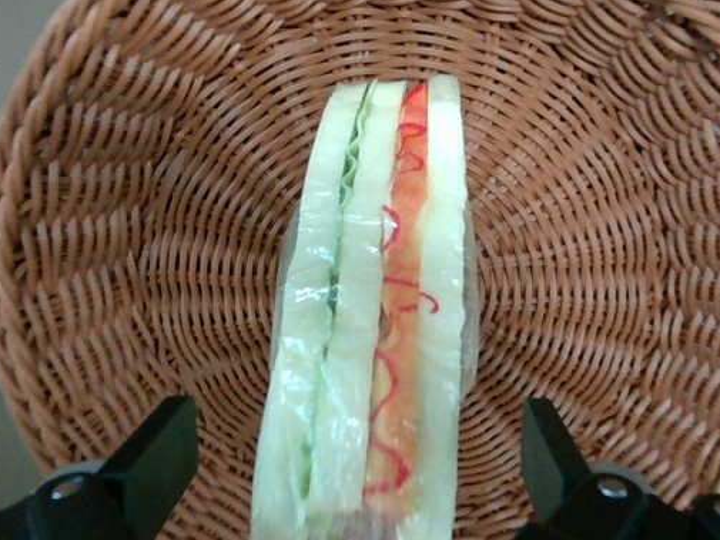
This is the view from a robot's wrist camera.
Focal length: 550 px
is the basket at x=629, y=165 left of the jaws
no
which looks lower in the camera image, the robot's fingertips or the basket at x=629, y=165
In the camera image, the robot's fingertips appear lower than the basket at x=629, y=165.
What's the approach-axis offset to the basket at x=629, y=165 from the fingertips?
Roughly 0.068m ahead of the tips.
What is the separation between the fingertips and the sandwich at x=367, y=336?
0.032m in a straight line.
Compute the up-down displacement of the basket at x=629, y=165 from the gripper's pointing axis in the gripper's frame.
Looks like 0.067m up.
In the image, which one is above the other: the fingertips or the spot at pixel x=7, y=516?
In the image, the fingertips are above the spot at pixel x=7, y=516.
